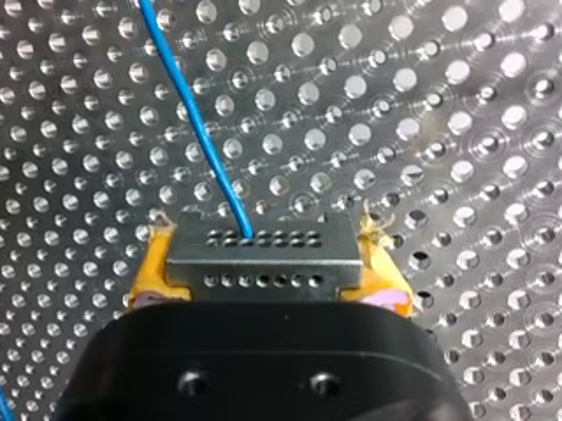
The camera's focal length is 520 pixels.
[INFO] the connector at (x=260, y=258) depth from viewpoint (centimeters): 12
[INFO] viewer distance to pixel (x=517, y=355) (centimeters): 24
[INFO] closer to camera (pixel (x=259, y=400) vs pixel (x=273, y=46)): pixel (x=259, y=400)
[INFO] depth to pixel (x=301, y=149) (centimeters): 24
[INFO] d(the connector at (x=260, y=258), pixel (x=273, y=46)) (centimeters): 14
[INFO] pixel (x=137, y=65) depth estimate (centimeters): 24
